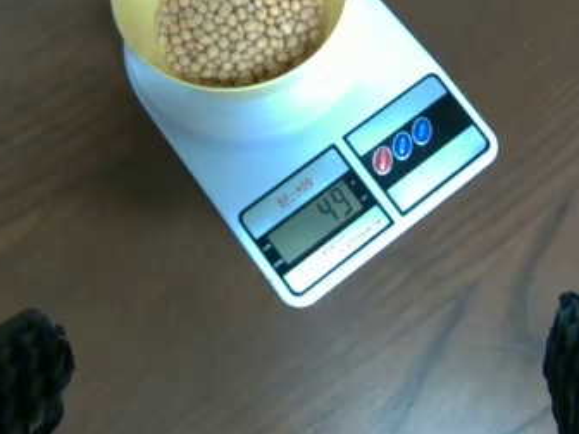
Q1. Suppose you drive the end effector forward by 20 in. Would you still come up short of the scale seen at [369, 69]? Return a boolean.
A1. False

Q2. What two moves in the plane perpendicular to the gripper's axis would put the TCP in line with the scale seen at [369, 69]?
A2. Right by 1.5 in / down by 1.4 in.

